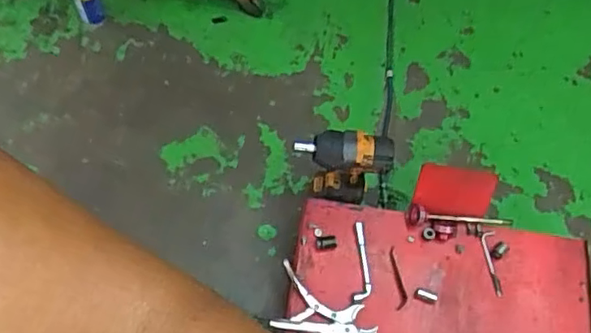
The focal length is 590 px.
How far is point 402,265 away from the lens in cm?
116.9

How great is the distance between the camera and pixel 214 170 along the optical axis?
4.601 feet

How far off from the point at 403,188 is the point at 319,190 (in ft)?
0.701

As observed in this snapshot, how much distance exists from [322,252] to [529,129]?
645mm

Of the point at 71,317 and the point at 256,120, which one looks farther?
the point at 256,120

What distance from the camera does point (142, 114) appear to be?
1471 mm

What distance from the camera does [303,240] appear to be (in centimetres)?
119.7

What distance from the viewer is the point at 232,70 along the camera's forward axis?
1529mm

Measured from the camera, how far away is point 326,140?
3.807ft

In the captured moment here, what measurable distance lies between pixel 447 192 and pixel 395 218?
0.383 feet

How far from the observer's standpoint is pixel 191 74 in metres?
1.510

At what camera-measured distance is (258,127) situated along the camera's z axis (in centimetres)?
144.1

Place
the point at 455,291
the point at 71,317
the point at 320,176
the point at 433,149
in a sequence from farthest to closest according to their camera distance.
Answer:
the point at 433,149 → the point at 320,176 → the point at 455,291 → the point at 71,317

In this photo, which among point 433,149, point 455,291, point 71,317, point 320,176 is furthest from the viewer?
point 433,149

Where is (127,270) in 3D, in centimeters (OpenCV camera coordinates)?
(-6.1, 3.7, 21.0)

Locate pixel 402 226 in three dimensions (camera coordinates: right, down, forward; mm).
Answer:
(218, 122, 1193)

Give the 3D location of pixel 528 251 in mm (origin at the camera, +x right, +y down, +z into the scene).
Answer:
(474, 172, 1189)

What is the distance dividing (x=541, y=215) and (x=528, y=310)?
0.331m

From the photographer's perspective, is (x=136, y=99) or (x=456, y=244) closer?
(x=456, y=244)

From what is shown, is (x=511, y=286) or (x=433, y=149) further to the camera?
(x=433, y=149)

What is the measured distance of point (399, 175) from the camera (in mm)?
1414

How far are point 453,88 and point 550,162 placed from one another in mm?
303

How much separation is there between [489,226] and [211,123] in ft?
2.283
